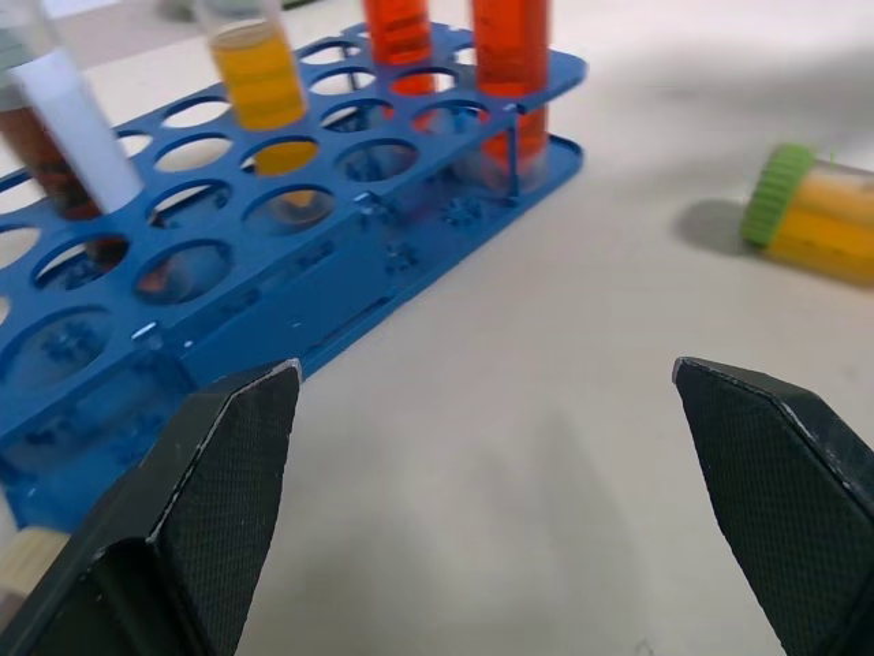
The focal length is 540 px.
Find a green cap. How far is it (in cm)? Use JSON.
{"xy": [790, 163], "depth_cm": 18.3}
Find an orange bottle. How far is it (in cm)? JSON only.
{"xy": [511, 28], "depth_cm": 18.8}
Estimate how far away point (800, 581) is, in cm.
6.8
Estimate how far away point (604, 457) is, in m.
0.145
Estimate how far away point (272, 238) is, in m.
0.156
